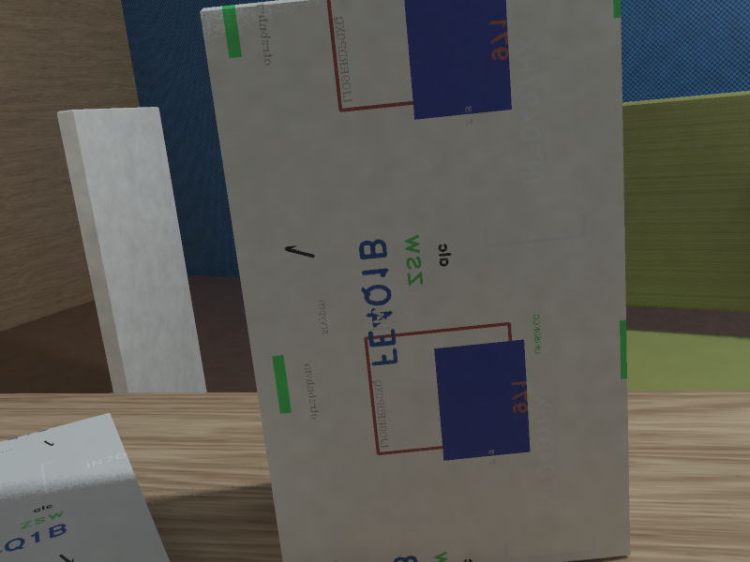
Prompt: 400 mm: is the box seen at (x=432, y=272) farther than that from the camera?
Response: No.

Prompt: Is the surface at (x=566, y=229) at less than 410 mm from the camera?
Response: Yes.

Prompt: How far back from the lens is the surface at (x=602, y=136)? Use a full sentence.
Response: The camera sees the surface at (x=602, y=136) at a depth of 174 mm.

Prompt: Work out how far the surface at (x=608, y=551) is from the camera's viewpoint. Use a full sentence.
Response: The camera is separated from the surface at (x=608, y=551) by 202 mm.

Prompt: Given the surface at (x=637, y=248) and the surface at (x=272, y=169), return the one closer to the camera. Use a full sentence.
Response: In the comparison between the surface at (x=637, y=248) and the surface at (x=272, y=169), the closer to the camera is the surface at (x=272, y=169).

Prompt: Which has the larger depth value, the surface at (x=120, y=351) or the surface at (x=556, y=405)? Use a full sentence.
Response: Comparing how far the surface at (x=120, y=351) and the surface at (x=556, y=405) are from the camera, the farther is the surface at (x=120, y=351).

Prompt: Estimate how far the surface at (x=637, y=248) lies from the surface at (x=608, y=551) in the physical scene. Use a full sentence.
Response: The real-world distance between the surface at (x=608, y=551) and the surface at (x=637, y=248) is approximately 1060 mm.

Prompt: What's the as-the-crow-flies distance from the surface at (x=120, y=351) to the box seen at (x=432, y=272)? Use a full sentence.
Response: The actual distance between the surface at (x=120, y=351) and the box seen at (x=432, y=272) is close to 1848 mm.

